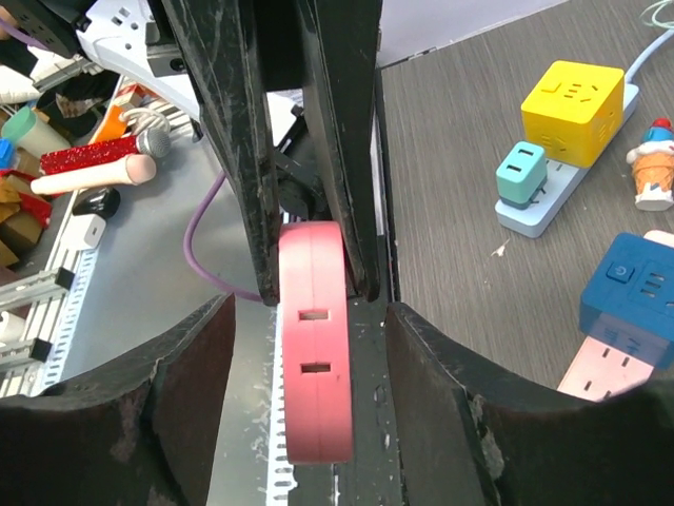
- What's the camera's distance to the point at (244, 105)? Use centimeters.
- In this image, the depth of the point at (244, 105) is roughly 10.4 centimeters.
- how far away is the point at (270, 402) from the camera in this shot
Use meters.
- The range from the camera to the point at (270, 402) is 0.453 meters.
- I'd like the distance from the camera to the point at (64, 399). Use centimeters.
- The distance between the lens and the point at (64, 399) is 6.2 centimeters.
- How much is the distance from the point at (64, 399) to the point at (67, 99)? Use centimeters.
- The distance separating the point at (64, 399) and the point at (67, 99) is roughly 167.1 centimeters.
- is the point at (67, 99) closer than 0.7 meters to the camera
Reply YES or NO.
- NO
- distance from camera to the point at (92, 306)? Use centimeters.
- The camera is separated from the point at (92, 306) by 64.6 centimeters.
